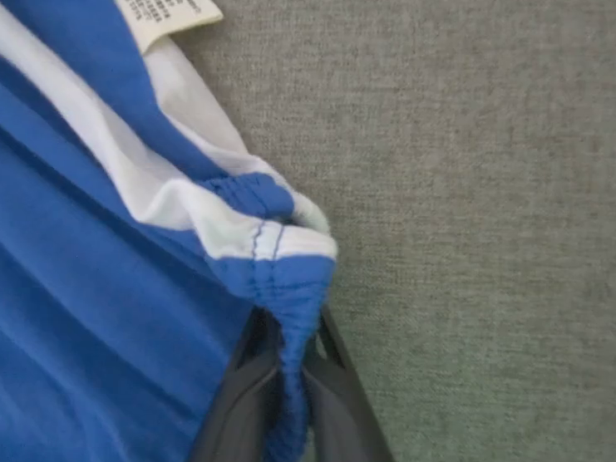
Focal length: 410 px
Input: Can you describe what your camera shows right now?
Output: Dark gripper fingers are at a bunched piece of blue and white fabric with a printed tag, lying on a plain grey-green woven surface.
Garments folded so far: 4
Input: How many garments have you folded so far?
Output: I have folded 4 garments so far.
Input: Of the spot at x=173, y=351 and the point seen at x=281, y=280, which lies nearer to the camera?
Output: The point seen at x=281, y=280
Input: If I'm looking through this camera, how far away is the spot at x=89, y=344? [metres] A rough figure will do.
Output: 0.12 meters
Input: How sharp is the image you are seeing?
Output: Soft and slightly blurry
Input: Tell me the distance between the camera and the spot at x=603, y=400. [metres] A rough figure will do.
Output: 0.11 meters
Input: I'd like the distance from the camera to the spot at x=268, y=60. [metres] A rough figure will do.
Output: 0.13 meters
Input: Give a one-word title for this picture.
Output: Fabric
